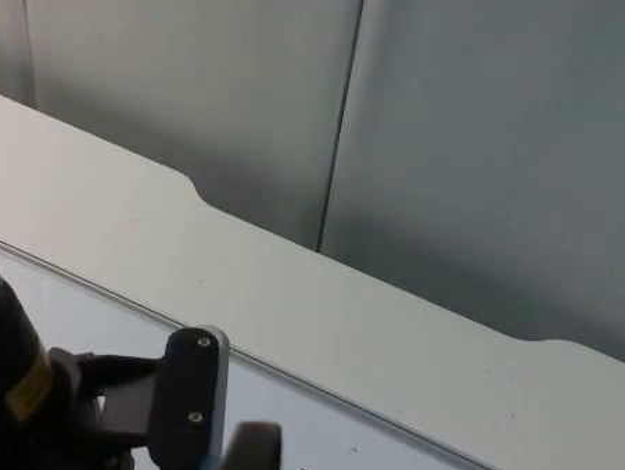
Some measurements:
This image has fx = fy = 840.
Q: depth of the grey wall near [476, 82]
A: Close to 718 mm.
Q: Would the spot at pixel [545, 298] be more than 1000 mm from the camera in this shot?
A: No.
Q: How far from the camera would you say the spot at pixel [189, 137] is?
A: Maybe 926 mm.
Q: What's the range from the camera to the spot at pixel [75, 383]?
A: That's 353 mm.
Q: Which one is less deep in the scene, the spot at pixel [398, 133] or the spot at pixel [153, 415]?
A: The spot at pixel [153, 415].
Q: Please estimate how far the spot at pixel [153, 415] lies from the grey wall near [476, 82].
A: Roughly 467 mm in a straight line.
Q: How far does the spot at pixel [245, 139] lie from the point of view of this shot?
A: It's 885 mm away.
